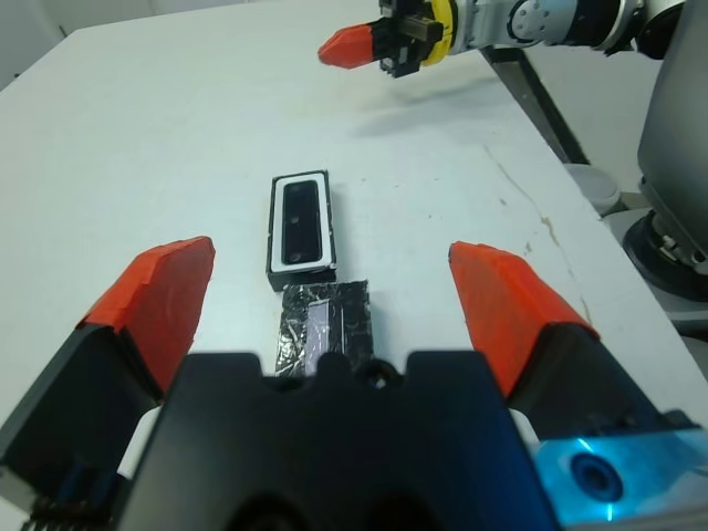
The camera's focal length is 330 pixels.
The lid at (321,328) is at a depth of 18.9 cm.
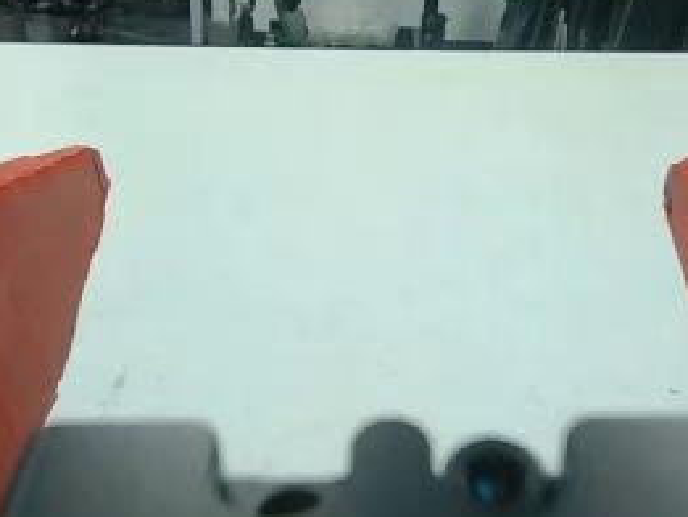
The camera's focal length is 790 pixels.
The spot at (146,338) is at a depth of 26.8 cm.
